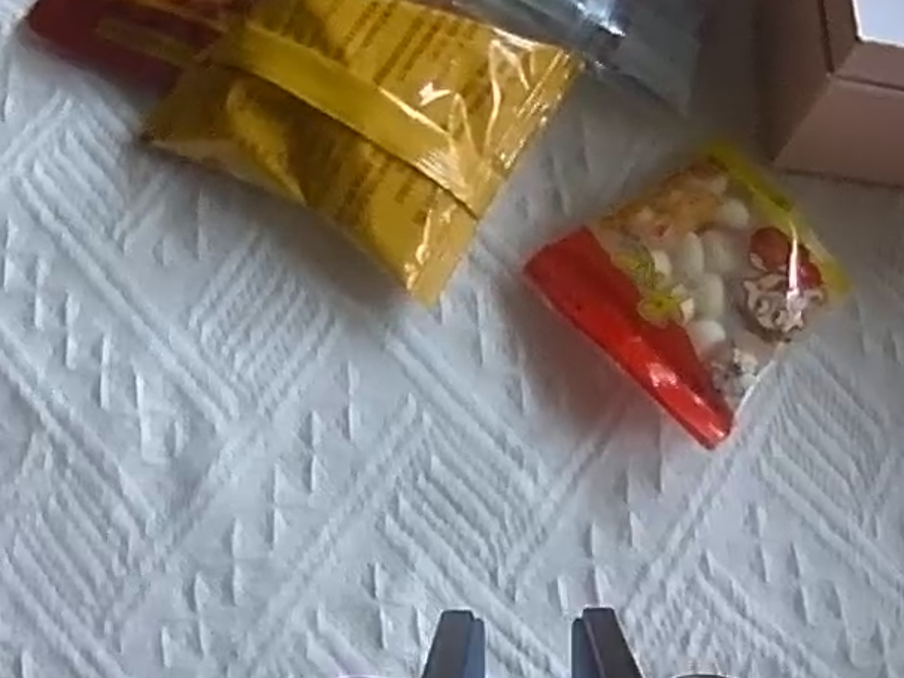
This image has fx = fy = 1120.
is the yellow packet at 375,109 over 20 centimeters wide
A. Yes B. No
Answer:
B
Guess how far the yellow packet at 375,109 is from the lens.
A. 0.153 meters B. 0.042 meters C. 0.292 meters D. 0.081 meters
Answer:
C
